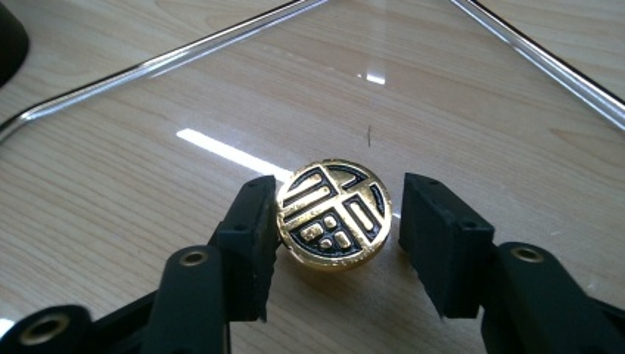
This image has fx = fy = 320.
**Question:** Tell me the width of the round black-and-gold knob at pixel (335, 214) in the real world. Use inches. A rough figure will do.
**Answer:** 1

